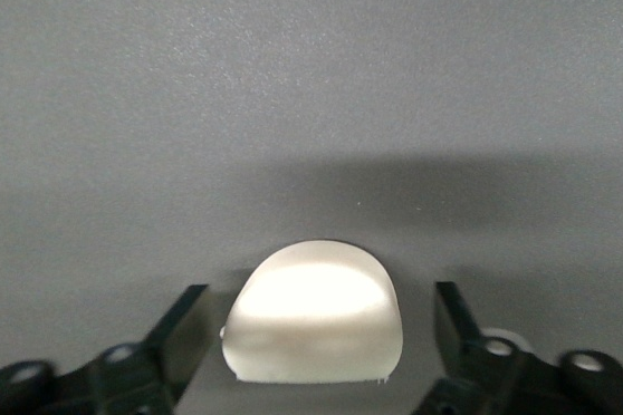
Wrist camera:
- Quick one: fingertip distance to the bun at <316, 327>?
- 1.8 cm.
